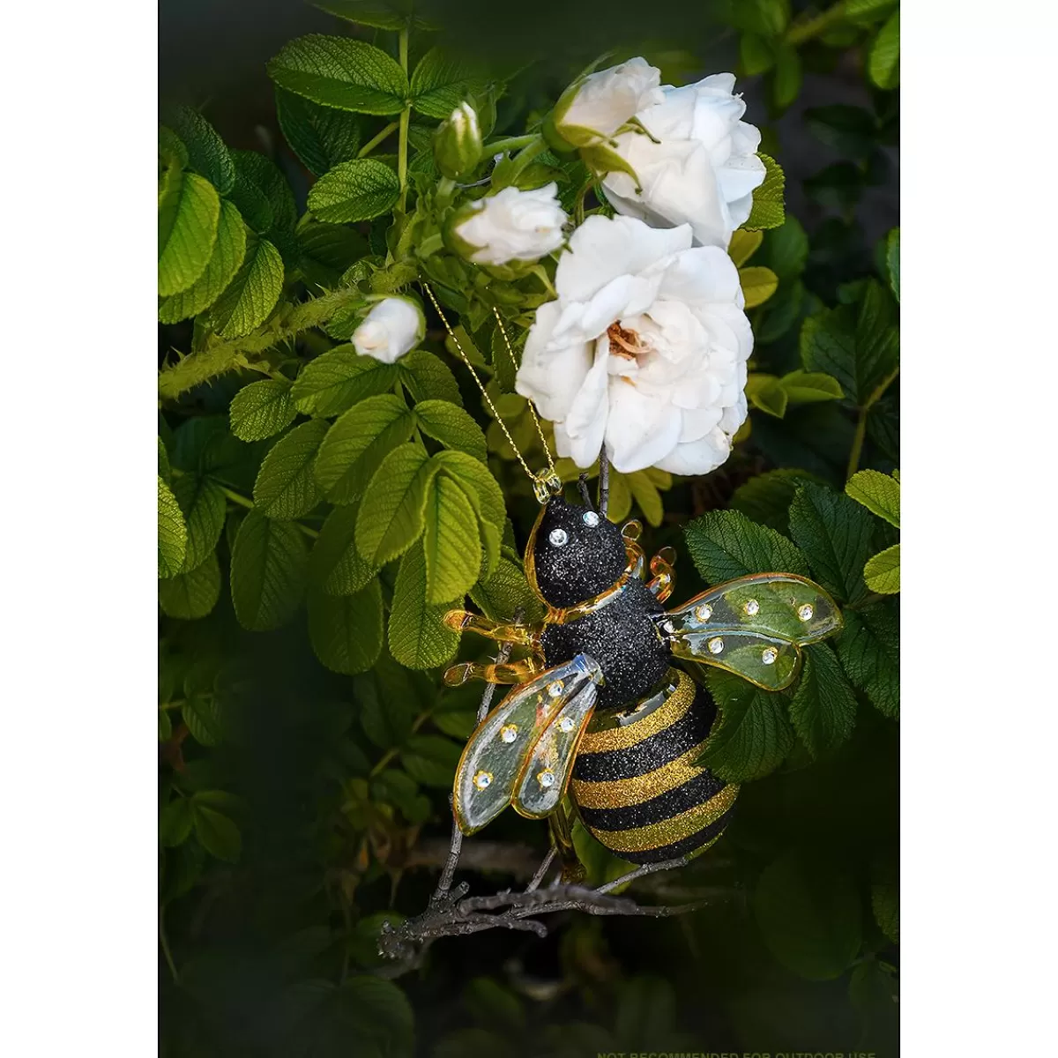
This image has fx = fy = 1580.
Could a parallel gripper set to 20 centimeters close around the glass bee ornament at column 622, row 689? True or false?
true
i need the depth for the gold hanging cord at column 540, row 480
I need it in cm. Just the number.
47.3
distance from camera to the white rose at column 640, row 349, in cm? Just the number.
42.4
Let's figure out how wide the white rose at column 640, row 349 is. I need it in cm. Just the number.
6.6
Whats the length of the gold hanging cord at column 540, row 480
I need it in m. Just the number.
0.074
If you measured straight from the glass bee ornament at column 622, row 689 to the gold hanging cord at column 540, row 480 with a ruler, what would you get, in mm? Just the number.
67
